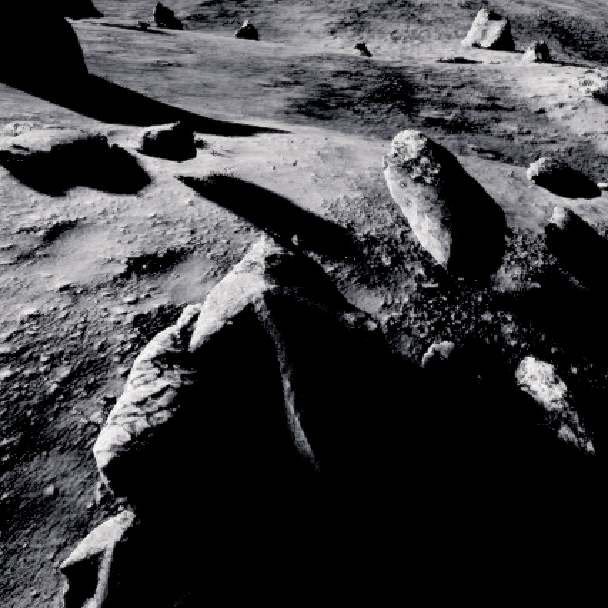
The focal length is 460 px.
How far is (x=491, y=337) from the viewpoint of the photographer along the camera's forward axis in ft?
12.9

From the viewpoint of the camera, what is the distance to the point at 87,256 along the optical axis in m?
3.72

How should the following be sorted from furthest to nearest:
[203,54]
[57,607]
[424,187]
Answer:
[203,54] > [424,187] > [57,607]

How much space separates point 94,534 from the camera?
188 cm

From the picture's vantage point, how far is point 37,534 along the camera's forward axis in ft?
6.80

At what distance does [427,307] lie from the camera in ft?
13.3

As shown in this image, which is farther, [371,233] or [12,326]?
[371,233]

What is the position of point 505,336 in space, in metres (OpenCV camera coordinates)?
(1.67, 0.24, 4.00)

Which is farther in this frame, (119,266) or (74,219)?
(74,219)

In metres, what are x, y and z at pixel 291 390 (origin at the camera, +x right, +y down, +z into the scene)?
(-0.07, 0.42, 2.37)

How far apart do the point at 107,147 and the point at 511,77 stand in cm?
3239

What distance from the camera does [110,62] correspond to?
1393cm

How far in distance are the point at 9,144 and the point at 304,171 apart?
4.04 meters

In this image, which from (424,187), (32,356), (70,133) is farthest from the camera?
(70,133)

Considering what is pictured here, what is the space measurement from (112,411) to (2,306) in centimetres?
152

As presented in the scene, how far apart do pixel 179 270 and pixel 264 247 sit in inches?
46.1

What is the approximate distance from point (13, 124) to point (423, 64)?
29727 millimetres

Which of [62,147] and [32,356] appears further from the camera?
[62,147]

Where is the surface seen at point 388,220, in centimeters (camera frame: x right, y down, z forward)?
(105, -107, 572)

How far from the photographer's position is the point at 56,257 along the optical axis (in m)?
3.61

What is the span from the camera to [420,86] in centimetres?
2265

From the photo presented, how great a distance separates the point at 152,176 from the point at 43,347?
345 centimetres

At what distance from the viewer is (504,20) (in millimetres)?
57185
